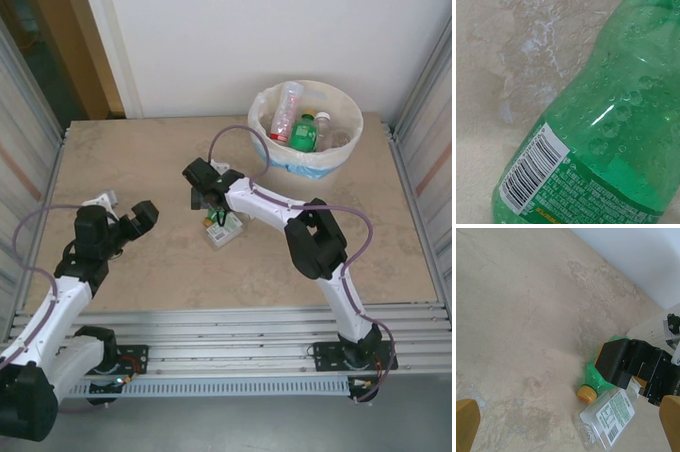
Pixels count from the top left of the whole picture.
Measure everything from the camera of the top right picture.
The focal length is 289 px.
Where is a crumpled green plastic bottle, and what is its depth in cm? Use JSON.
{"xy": [637, 144], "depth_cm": 9.4}
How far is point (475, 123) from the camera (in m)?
0.157
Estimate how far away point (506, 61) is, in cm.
16.0
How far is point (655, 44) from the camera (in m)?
0.098
